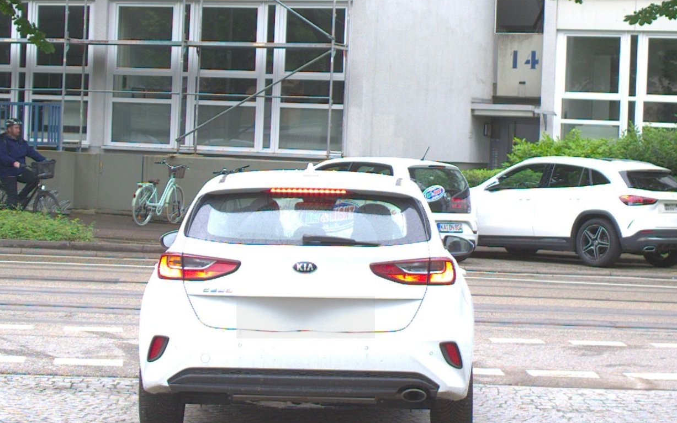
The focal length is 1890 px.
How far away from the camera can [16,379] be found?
13094mm

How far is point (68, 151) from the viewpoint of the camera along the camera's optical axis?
118ft

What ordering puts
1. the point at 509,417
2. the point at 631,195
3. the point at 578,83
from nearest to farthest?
the point at 509,417
the point at 631,195
the point at 578,83

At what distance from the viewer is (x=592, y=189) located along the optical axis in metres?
27.8

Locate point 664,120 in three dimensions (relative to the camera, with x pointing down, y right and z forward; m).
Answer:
(-2.05, 7.32, 42.71)

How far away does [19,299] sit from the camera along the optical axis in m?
17.7

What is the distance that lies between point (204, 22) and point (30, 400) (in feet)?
82.2

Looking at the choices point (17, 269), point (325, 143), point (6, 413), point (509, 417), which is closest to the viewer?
point (6, 413)

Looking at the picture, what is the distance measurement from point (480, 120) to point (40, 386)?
28.7 meters

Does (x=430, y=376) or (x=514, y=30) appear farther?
(x=514, y=30)

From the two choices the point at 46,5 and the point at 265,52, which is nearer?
the point at 46,5

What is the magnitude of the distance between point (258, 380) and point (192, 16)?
1092 inches

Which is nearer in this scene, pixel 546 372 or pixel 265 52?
pixel 546 372

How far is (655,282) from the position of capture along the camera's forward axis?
24545mm

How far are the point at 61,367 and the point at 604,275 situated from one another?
13.3m

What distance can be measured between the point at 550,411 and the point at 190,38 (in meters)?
25.3

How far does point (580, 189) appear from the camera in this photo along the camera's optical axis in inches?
1097

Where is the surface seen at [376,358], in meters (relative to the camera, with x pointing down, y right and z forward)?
(0.74, 0.19, 9.61)

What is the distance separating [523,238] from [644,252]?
73.2 inches

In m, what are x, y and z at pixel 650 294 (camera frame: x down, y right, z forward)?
(0.95, 3.59, 21.89)

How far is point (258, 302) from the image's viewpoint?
31.6 feet

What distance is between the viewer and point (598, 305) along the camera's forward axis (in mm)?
19850

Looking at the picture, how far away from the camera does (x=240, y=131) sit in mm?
37006
